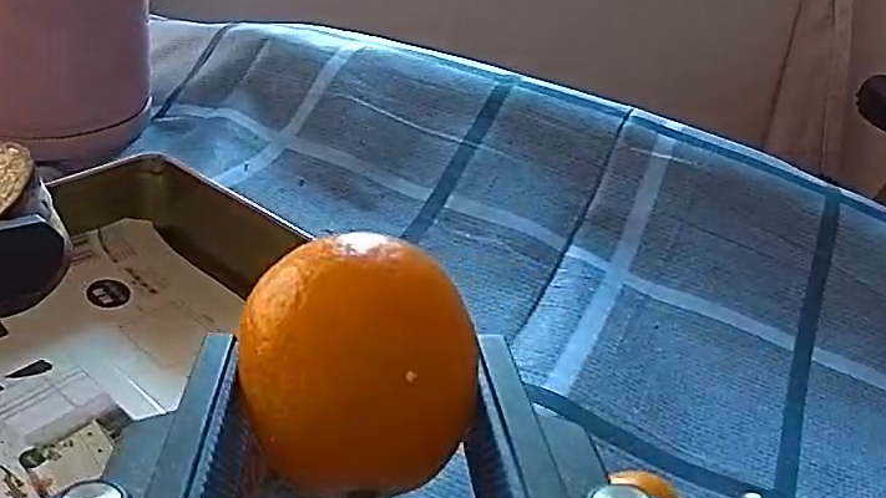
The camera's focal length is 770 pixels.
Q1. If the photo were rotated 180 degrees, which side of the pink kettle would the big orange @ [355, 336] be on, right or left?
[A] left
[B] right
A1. A

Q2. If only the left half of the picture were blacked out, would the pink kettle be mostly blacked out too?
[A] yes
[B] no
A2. A

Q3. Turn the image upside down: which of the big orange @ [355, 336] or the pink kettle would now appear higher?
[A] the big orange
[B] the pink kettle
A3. A

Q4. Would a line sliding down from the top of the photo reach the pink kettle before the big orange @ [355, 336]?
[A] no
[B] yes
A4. B

